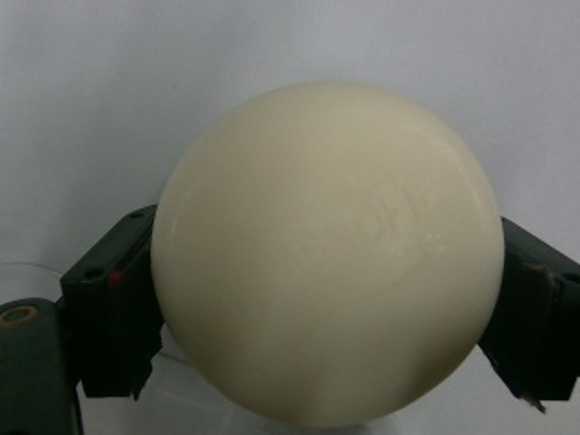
What's the distance between the spot at (548, 321) and the spot at (249, 272)? I need it in millimetres. Format: JSON
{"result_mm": 53}
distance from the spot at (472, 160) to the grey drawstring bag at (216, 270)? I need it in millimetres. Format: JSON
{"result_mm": null}
